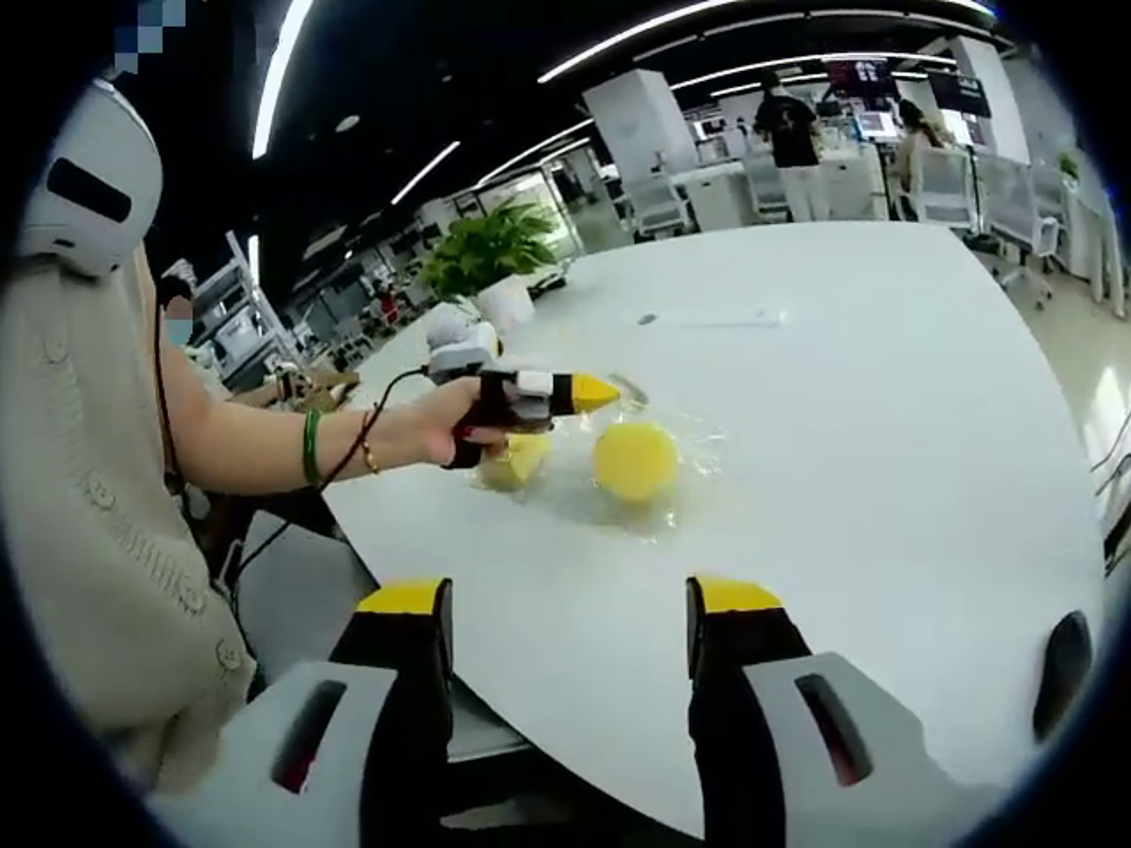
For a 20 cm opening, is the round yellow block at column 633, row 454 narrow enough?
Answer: Yes
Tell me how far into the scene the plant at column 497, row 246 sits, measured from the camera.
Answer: 84.1 cm
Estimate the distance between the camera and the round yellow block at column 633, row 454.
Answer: 31.0 cm
